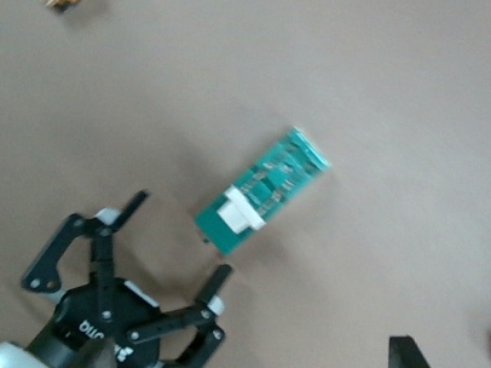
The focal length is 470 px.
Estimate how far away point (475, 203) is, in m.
0.42
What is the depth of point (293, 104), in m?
0.42
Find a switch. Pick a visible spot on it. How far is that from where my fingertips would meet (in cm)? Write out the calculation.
Where the fingertips would meet: pixel (250, 351), depth: about 16.4 cm
Switch: pixel (261, 190), depth: about 39.6 cm
Ahead = object depth - fingertip depth = 39.6 - 16.4 = 23.2 cm
Right of the fingertips: about -0.6 cm
Down from the fingertips: about -5.2 cm
Distance = sqrt(ahead^2 + right^2 + down^2) = sqrt(23.2^2 + (-0.6)^2 + (-5.2)^2) = 23.8 cm
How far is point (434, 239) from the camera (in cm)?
42.2
